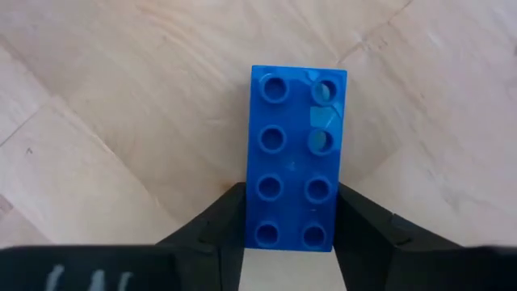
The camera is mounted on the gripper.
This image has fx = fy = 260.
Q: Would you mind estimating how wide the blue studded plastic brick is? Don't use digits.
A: Three centimetres.
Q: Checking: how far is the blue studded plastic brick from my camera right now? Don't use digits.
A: Nine centimetres.
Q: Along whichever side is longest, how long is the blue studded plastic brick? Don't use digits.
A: Six centimetres.
